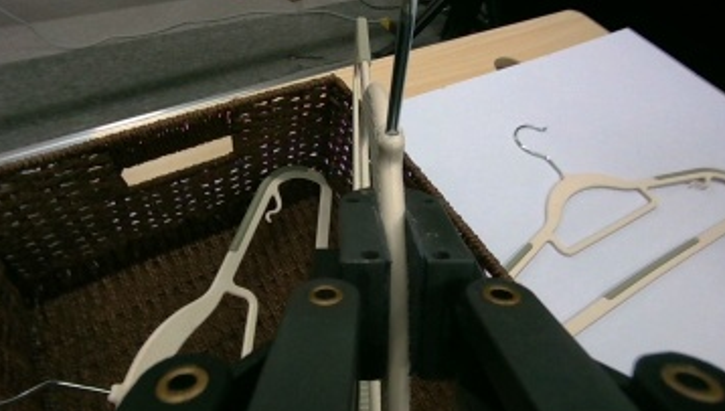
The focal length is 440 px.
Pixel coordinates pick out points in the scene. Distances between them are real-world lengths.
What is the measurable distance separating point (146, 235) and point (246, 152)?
106mm

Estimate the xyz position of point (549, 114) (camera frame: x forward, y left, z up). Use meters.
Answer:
(0.548, -0.232, 0.113)

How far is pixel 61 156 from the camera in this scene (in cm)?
25.7

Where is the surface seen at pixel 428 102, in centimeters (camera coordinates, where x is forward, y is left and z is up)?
(52.7, -7.9, 12.4)

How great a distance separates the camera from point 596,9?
3.955 ft

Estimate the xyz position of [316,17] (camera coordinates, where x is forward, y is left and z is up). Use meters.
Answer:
(1.760, 0.185, 0.765)

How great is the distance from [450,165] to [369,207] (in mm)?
381

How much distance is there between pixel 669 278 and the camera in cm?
43.0

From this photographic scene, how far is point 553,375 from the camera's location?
5.4 centimetres

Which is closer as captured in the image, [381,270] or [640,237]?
[381,270]

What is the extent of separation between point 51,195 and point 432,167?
0.335 meters

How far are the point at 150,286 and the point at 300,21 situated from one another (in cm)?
161.0

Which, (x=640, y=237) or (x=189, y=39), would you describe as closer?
(x=640, y=237)

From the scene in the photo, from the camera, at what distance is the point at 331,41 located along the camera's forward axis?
1685mm

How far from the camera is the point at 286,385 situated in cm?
5.3

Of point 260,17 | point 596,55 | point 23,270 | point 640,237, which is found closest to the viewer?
point 23,270

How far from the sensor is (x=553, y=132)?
529 mm

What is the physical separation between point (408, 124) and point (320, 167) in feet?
0.466

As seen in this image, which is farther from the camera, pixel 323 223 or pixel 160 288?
pixel 323 223

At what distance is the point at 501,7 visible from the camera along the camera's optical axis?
1531mm

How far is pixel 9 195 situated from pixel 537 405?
1.019 feet

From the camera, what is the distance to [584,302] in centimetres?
39.7

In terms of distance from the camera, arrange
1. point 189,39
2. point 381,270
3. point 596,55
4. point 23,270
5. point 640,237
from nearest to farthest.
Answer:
point 381,270 → point 23,270 → point 640,237 → point 596,55 → point 189,39
